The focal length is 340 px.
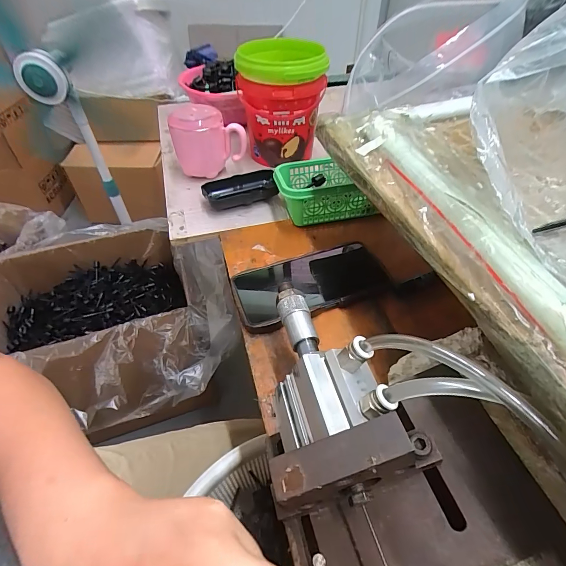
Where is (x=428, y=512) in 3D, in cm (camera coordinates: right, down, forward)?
(8.5, 13.4, 19.6)

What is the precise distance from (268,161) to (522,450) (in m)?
0.49

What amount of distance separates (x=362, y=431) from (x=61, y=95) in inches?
38.63

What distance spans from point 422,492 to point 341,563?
0.06m

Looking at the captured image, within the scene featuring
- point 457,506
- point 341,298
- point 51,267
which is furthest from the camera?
point 51,267

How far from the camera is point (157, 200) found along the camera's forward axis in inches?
58.69

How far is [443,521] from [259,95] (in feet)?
1.68

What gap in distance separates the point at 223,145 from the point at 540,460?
50.0cm

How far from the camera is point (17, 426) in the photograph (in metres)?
0.22

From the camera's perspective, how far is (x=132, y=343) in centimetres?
65.0

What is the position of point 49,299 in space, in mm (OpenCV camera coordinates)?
(-567, 39, 812)

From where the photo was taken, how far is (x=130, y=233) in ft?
2.81

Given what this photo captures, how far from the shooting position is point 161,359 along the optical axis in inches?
26.74

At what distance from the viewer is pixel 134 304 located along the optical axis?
822 millimetres

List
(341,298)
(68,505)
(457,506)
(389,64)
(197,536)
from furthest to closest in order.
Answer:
(389,64) → (341,298) → (457,506) → (68,505) → (197,536)

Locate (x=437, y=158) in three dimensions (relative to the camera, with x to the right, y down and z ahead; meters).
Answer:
(0.126, -0.102, 0.274)

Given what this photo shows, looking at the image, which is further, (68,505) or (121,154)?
(121,154)

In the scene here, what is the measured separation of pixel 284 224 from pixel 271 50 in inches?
11.40

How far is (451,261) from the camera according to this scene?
0.20m

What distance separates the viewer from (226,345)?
27.73 inches

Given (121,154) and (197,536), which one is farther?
(121,154)

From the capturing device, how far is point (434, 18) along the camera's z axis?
0.45 m
